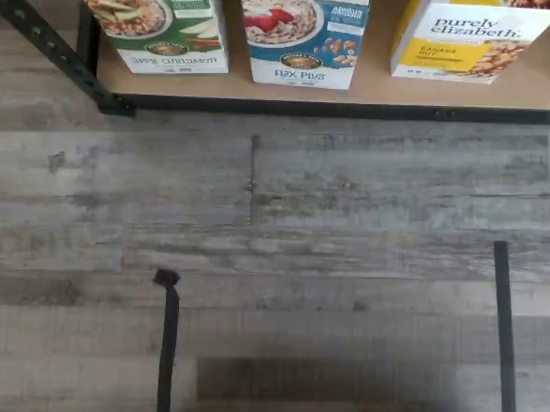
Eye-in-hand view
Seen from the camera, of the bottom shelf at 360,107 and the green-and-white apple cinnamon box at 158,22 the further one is the bottom shelf.
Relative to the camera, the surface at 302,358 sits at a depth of 0.773 m.
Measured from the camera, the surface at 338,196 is 0.798 m away.
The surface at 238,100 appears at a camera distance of 0.757 m.
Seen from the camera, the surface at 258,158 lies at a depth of 0.811 m.
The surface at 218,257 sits 0.795 m from the camera.
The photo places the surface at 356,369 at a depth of 0.767 m.
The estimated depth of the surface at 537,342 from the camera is 0.761 m.
